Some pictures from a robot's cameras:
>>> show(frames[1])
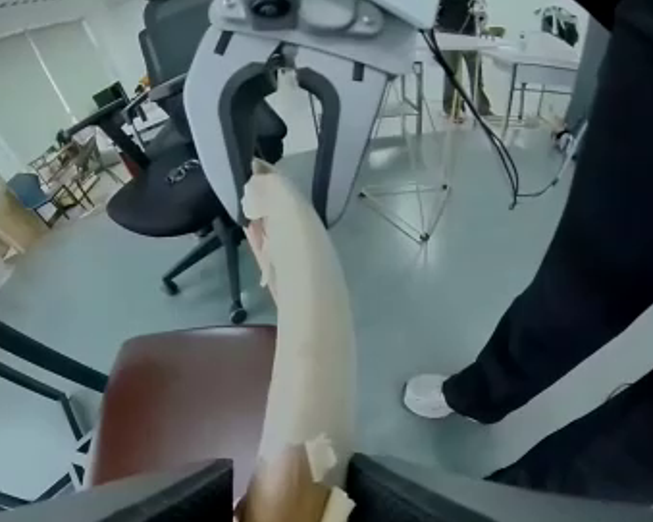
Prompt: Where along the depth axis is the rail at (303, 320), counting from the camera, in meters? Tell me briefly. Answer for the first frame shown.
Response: That's 0.10 meters.

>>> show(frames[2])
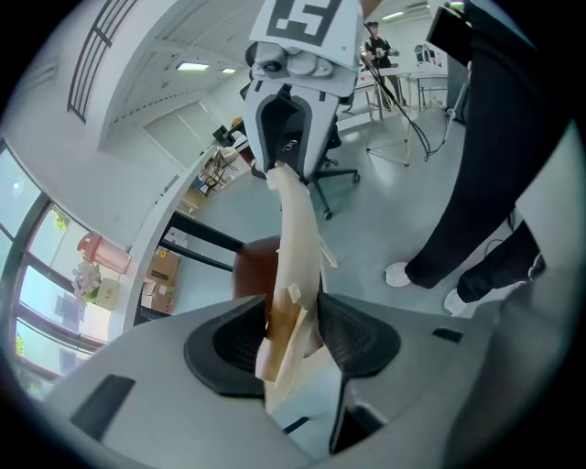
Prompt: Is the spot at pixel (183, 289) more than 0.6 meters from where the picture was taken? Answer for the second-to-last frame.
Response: yes

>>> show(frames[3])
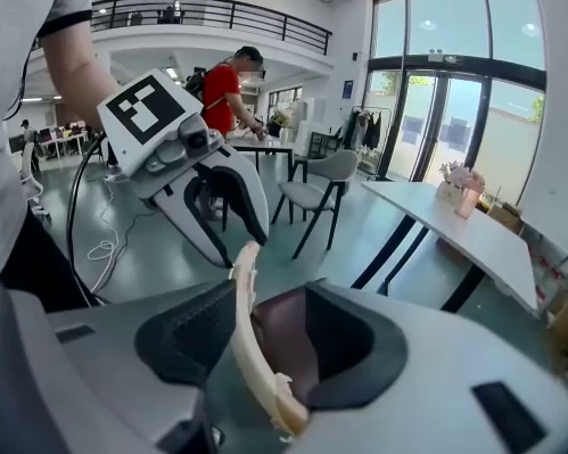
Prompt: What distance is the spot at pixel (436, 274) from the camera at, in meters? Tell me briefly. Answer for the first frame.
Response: Roughly 1.03 meters.

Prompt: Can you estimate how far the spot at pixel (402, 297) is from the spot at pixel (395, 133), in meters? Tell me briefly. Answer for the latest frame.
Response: The distance is about 3.32 meters.

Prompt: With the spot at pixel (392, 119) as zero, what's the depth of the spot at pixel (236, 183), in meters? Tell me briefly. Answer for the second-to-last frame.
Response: The spot at pixel (236, 183) is 1.03 meters farther back.

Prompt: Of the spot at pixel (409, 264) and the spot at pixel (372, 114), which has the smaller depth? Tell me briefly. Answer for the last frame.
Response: The spot at pixel (409, 264), by the look of it.

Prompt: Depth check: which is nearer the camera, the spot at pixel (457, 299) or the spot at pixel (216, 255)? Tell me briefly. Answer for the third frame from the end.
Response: The spot at pixel (457, 299) is in front.

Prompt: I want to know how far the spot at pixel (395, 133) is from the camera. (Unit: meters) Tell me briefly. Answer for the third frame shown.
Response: 2.89 meters, roughly.

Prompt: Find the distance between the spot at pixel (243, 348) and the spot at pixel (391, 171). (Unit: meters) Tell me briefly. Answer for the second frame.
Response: Around 1.26 meters, point to point.

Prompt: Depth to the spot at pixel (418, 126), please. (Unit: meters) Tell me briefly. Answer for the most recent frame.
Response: The camera is 2.47 meters from the spot at pixel (418, 126).

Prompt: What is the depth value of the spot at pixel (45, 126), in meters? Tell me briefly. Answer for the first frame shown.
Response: 2.85 meters.

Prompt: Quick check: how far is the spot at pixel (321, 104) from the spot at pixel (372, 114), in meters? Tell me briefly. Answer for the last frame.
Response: Best guess: 1.59 meters.

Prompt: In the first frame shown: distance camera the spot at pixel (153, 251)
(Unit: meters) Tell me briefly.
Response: Maybe 1.42 meters.

